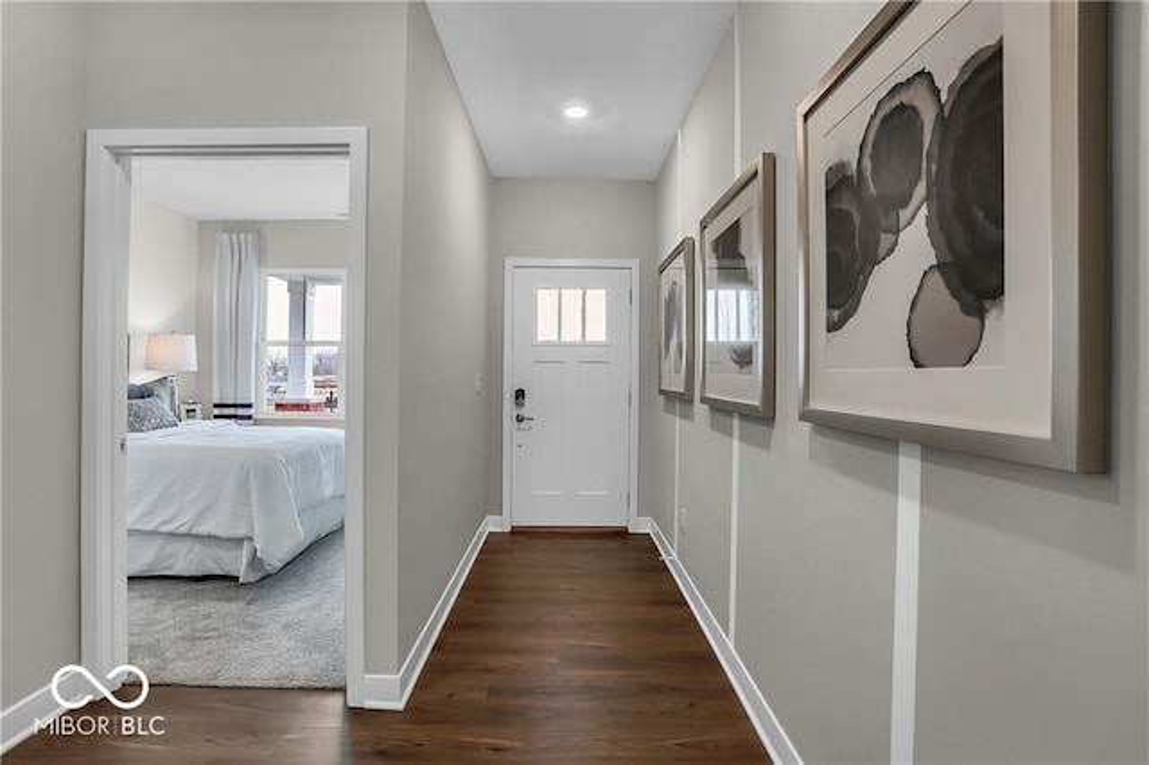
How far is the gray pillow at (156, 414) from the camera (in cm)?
410.2
